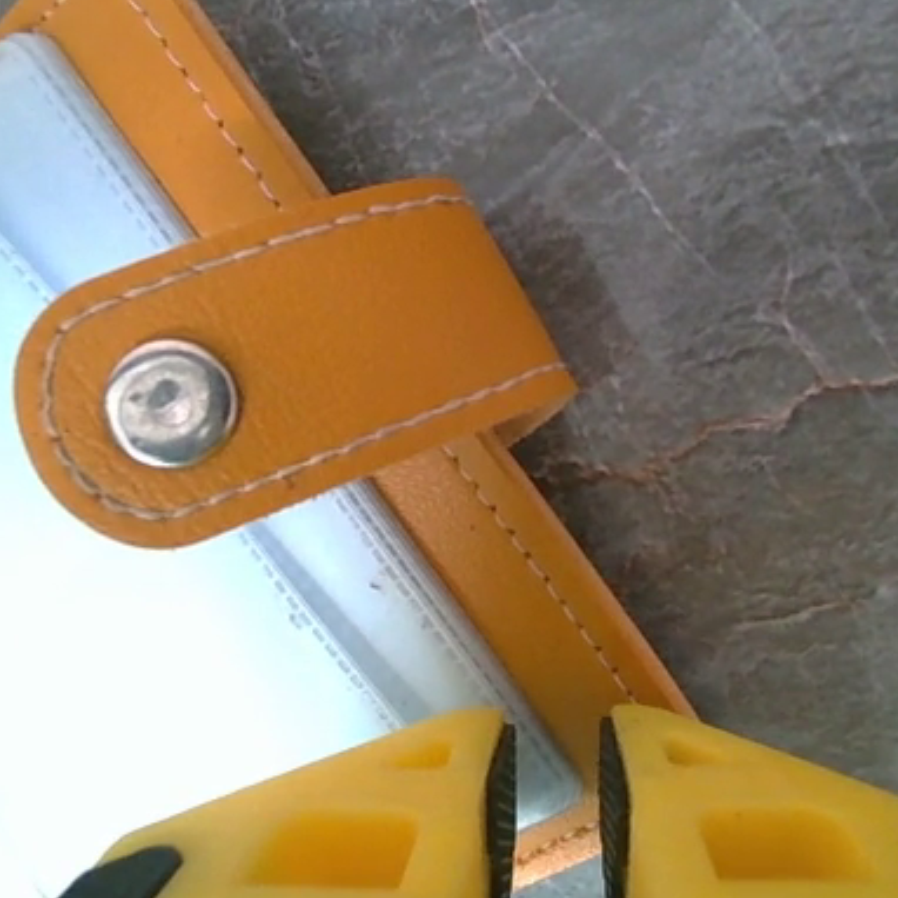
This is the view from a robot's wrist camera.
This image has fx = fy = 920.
Does the strap seen at <370, 320> measure less than 4 centimetres from side to side? Format: JSON
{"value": true}
